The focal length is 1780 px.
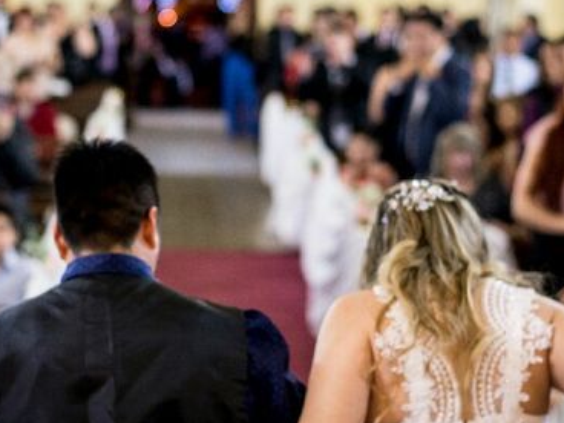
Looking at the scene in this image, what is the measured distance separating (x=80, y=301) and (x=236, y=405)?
13.0 inches

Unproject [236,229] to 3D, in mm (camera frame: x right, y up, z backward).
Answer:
(-342, -133, -13448)

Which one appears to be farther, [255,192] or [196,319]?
[255,192]

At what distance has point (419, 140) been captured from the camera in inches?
371

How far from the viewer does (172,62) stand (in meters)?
25.1

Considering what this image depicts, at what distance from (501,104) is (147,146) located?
9285mm

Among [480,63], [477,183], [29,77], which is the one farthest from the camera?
[480,63]

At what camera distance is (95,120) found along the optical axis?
1293 centimetres

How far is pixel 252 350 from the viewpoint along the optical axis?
3.18 meters

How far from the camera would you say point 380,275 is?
344 centimetres

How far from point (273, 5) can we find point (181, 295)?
20593mm

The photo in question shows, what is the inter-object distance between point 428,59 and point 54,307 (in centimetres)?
648

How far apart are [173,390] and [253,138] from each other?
17.9 m

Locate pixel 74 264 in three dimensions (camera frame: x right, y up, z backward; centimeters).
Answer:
(-37, -9, -316)

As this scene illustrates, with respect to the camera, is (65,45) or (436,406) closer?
(436,406)

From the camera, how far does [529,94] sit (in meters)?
10.9

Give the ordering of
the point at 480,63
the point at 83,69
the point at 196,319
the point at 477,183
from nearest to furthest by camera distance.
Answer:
the point at 196,319 < the point at 477,183 < the point at 480,63 < the point at 83,69

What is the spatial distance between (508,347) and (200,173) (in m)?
13.6

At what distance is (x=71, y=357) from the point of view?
3.09m

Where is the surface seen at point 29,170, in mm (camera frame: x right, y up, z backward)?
(-1195, 192, -8422)

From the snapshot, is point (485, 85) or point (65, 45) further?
point (65, 45)

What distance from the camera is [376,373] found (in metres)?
3.39

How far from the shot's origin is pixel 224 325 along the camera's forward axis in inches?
124
